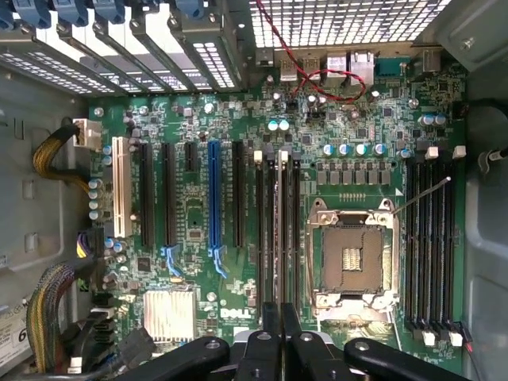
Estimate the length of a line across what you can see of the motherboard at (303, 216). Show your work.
True size ≈ 31.7 cm
Edges: (90, 215), (464, 218)
Size in pixels = √((464 − 90)² + (218 − 215)²) = 374 px
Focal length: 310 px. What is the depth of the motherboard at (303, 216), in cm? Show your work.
Distance = focal length × true size / size in pixels = 310 × 31.7 / 374 = 26.3 cm
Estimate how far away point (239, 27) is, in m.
0.195
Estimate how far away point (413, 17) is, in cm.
18.7
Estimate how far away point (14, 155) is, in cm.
21.1
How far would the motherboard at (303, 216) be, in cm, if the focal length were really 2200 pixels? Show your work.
Distance = focal length × true size / size in pixels = 2200 × 31.7 / 374 = 186.5 cm
